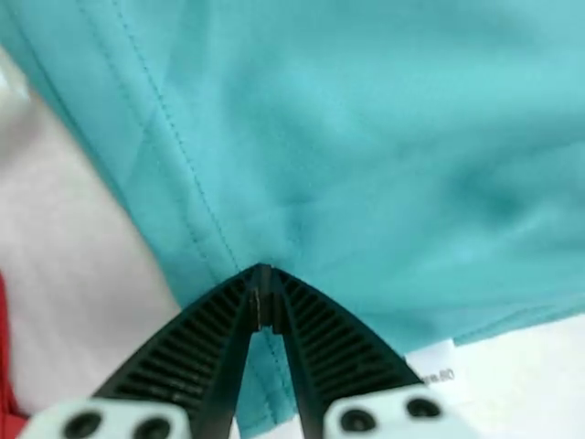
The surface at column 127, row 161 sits 111 mm from the camera.
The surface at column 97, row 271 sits 123 mm from the camera.
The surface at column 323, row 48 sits 105 mm from the camera.
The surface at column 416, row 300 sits 122 mm from the camera.
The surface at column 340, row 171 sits 113 mm from the camera.
